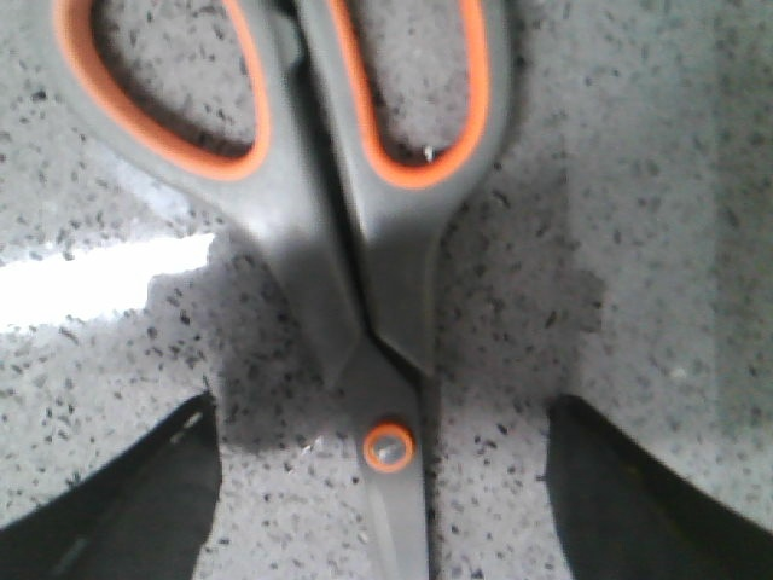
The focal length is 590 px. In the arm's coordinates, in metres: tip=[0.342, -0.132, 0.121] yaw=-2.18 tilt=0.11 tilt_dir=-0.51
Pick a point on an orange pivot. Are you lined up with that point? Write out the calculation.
Orange pivot: pixel (389, 446)
Going straight down, the gripper lands at: (394, 425)
Gap right in the image ≈ -0.001 m
Gap up in the image ≈ -0.004 m
Image right, in the arm's axes = (cos(yaw), sin(yaw)) = (cos(-2.18), sin(-2.18)) = (-0.572, -0.820)
Image up, in the arm's axes = (-sin(yaw), cos(yaw)) = (0.820, -0.572)
Move = gap right * image right + gap up * image up = -0.001 * (-0.572, -0.820) + (-0.004) * (0.820, -0.572) = (-0.003, 0.003) m
New position = tip + move = (0.342, -0.132) + (-0.003, 0.003) = (0.339, -0.129) m
Distance to move = sqrt((-0.003)^2 + 0.003^2) = 0.004 m
Lined up (within 0.02 m)? 0.004 < 0.02, so yes
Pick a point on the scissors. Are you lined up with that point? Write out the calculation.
Scissors: pixel (352, 242)
Going straight down, the gripper lands at: (394, 425)
Gap right in the image ≈ -0.007 m
Gap up in the image ≈ 0.039 m
Image right, in the arm's axes = (cos(yaw), sin(yaw)) = (cos(-2.18), sin(-2.18)) = (-0.572, -0.820)
Image up, in the arm's axes = (-sin(yaw), cos(yaw)) = (0.820, -0.572)
Move = gap right * image right + gap up * image up = -0.007 * (-0.572, -0.820) + 0.039 * (0.820, -0.572) = (0.036, -0.017) m
New position = tip + move = (0.342, -0.132) + (0.036, -0.017) = (0.378, -0.149) m
Distance to move = sqrt(0.036^2 + (-0.017)^2) = 0.040 m
Lined up (within 0.02 m)? 0.040 >= 0.02, so no
